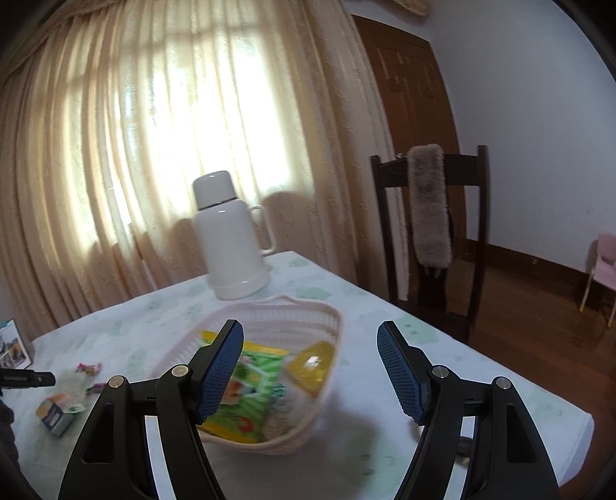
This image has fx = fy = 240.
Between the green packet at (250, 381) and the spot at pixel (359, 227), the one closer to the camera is the green packet at (250, 381).
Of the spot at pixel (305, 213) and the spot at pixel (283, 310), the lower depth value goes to the spot at pixel (283, 310).
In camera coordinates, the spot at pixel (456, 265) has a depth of 183 cm.
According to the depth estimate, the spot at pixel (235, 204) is 42 cm from the camera.
